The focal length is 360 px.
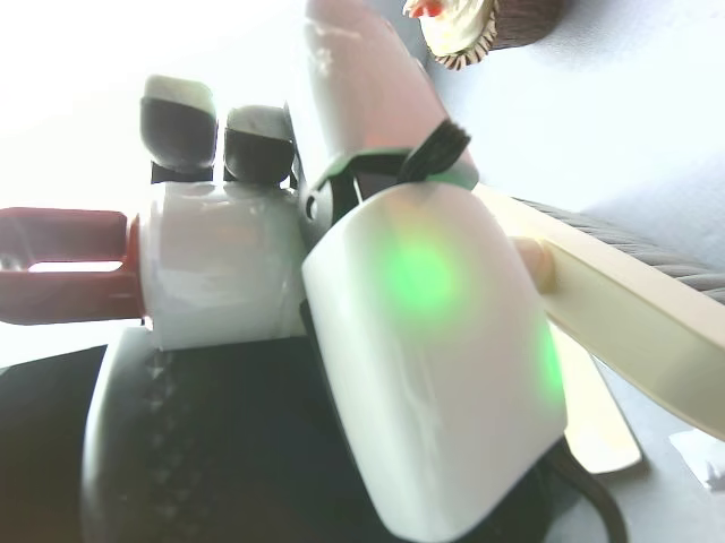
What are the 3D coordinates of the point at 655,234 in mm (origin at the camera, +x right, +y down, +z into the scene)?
(143, -28, 171)

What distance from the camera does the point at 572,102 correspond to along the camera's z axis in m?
0.194

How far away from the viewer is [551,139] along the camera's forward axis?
21.4 cm

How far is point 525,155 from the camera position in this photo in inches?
9.30

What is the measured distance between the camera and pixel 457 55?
185mm

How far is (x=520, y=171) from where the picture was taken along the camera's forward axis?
0.797 ft

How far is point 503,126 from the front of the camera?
24.6cm

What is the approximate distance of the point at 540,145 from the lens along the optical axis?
0.727 ft

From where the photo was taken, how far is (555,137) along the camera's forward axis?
21.0cm

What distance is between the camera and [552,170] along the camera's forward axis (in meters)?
0.218
